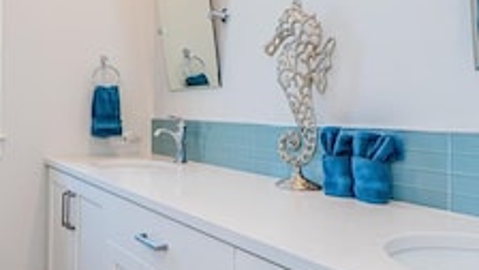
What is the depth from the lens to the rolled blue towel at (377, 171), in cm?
133.3
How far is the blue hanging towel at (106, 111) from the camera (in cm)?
242.6
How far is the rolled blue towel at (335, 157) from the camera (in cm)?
143.5
